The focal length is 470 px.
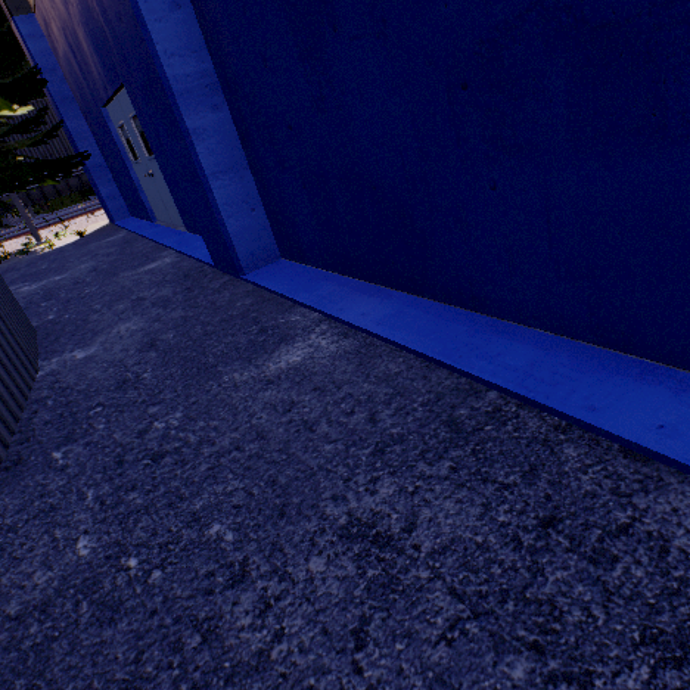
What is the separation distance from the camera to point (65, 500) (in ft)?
8.30

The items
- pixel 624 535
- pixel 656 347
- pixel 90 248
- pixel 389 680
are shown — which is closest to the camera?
pixel 389 680

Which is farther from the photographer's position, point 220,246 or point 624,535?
point 220,246

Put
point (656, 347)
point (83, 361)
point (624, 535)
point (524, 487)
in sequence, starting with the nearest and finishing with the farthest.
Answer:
point (624, 535), point (524, 487), point (656, 347), point (83, 361)

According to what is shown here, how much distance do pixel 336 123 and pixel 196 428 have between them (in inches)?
86.4

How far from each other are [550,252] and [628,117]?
2.30ft

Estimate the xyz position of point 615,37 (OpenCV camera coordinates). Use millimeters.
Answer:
(953, -1084, 1575)

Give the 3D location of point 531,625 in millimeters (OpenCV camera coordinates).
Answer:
(531, 793, 1373)

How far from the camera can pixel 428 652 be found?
139 centimetres

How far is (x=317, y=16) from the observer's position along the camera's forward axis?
2804 millimetres

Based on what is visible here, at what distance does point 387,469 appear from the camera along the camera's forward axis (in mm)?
2059

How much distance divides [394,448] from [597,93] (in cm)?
166

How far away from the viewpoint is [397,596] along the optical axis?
61.6 inches

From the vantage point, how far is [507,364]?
2379mm

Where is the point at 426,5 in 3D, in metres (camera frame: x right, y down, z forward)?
(0.39, -1.61, 2.13)

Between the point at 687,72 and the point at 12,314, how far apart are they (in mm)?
5332

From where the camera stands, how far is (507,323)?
8.93 feet

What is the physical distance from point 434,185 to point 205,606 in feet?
7.58

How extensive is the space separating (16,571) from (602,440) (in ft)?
8.37

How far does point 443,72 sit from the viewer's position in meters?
2.25

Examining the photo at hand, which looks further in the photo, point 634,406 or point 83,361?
point 83,361

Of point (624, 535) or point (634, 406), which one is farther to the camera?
point (634, 406)

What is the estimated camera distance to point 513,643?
135 centimetres
